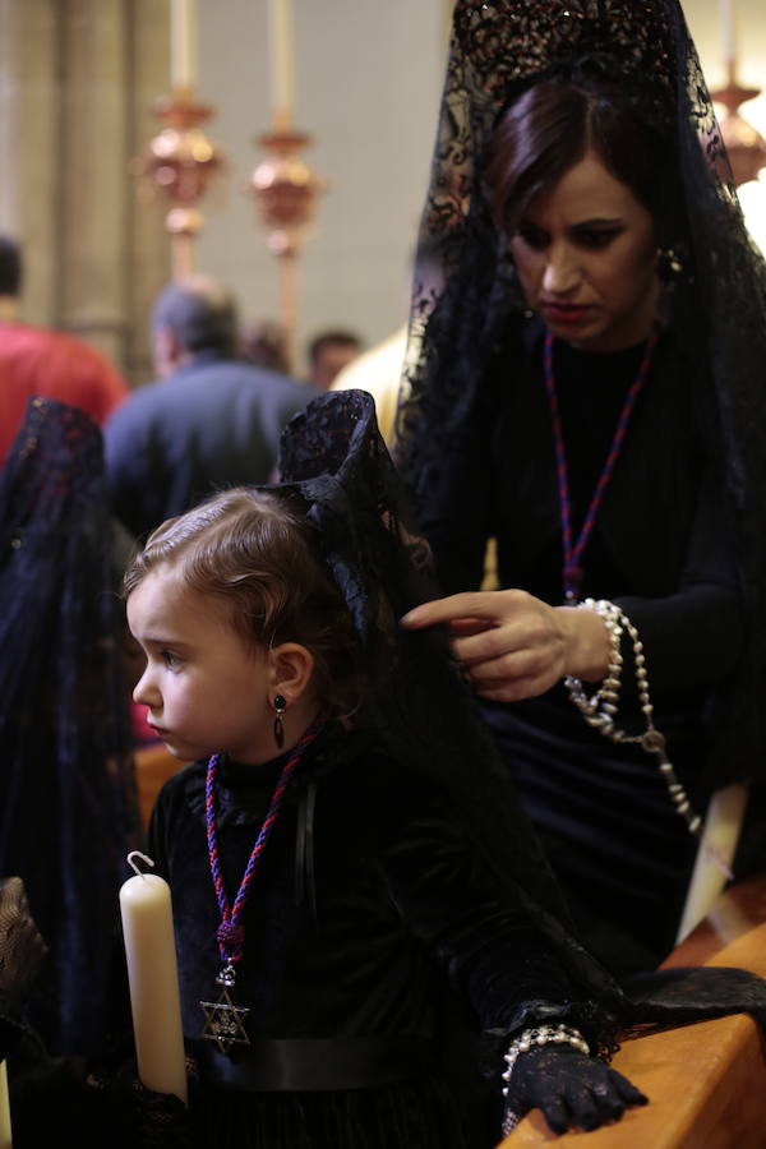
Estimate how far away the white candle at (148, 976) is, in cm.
146.9
